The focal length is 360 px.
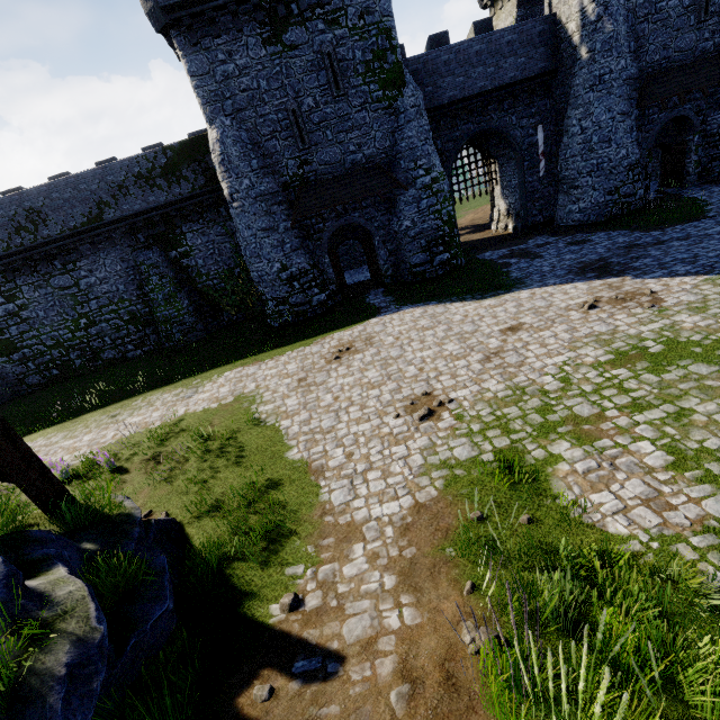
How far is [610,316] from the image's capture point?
10805 mm

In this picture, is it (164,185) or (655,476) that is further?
(164,185)

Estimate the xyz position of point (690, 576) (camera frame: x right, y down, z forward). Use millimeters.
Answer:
(4020, 2637, 4383)

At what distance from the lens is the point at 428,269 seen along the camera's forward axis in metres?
20.7

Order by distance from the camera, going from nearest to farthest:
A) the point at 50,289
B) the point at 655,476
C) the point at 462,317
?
the point at 655,476 < the point at 462,317 < the point at 50,289

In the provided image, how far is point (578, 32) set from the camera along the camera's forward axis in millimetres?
19047

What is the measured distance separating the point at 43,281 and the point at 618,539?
2839cm

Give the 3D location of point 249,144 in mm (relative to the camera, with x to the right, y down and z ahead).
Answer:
(-5387, -10473, 17500)

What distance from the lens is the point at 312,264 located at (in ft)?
65.9

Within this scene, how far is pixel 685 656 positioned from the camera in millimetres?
3990

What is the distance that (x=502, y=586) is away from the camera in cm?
508

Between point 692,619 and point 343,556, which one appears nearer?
point 692,619

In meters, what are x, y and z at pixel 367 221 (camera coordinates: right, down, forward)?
(0.41, -7.70, 19.95)

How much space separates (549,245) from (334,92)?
13578 mm

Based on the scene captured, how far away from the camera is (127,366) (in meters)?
21.5

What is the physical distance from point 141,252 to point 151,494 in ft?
55.5

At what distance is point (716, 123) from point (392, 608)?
30.7 metres

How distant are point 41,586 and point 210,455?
631cm

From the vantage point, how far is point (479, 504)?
21.2ft

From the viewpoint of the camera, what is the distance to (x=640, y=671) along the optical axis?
3.68m

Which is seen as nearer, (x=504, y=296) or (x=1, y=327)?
(x=504, y=296)

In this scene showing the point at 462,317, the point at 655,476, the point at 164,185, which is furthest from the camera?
the point at 164,185

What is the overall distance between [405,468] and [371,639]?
3.43 meters
